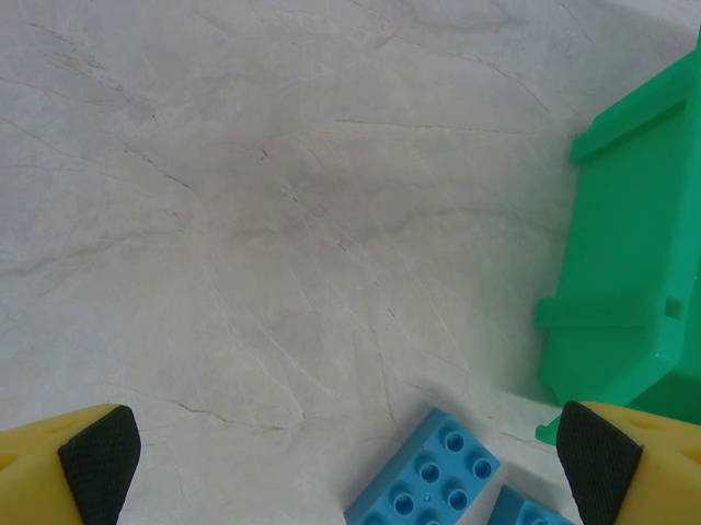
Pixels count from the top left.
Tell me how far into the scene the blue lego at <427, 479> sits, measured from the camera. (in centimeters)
17.6 cm
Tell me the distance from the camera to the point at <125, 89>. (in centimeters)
20.7 cm
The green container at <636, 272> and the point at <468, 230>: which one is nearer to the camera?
the green container at <636, 272>
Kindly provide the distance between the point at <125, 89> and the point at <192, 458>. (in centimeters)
17.6 cm
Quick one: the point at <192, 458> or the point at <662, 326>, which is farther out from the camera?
the point at <192, 458>
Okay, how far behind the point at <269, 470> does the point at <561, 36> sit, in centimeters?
5.5 cm
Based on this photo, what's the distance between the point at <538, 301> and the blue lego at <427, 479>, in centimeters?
10.3 cm
